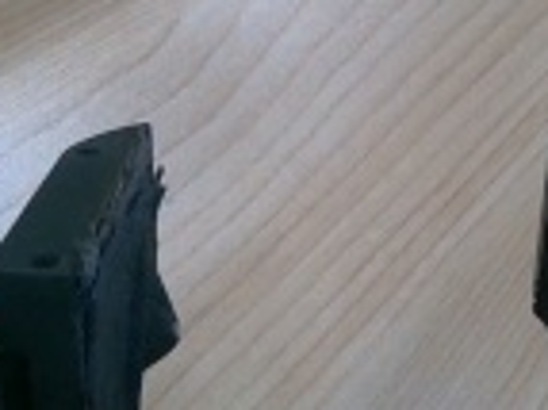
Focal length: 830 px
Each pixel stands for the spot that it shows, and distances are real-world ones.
[request] Please compute the straight-line distance between the spot at pixel (274, 197) and the spot at pixel (500, 216).
[reply] Approx. 5.6 cm
[request] what is distance of the spot at pixel (128, 319) to the camera
[reply] Approx. 8.9 cm
[request] Looking at this photo, what's the depth of the spot at pixel (500, 216)?
[reply] Approx. 19.4 cm
[request] please estimate depth for the spot at pixel (442, 281)
[reply] Approx. 18.4 cm
